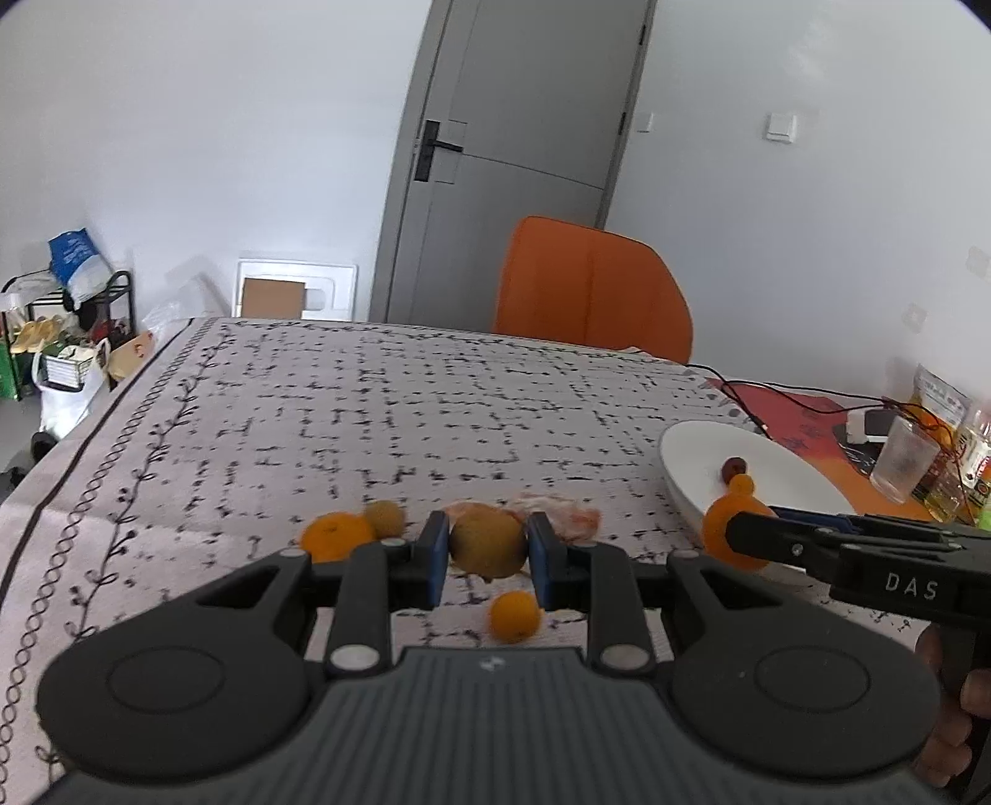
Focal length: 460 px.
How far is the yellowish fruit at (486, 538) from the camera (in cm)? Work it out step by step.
True size ≈ 2.1 cm
Edge pixels: (483, 510), (492, 578)
Apparent size = √((492 − 483)² + (578 − 510)²) = 69 px
Depth = focal length × true size ÷ apparent size = 460 × 2.1 ÷ 69 = 14.0 cm
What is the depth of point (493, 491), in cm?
30.9
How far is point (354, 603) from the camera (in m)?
0.07
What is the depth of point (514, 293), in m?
0.76
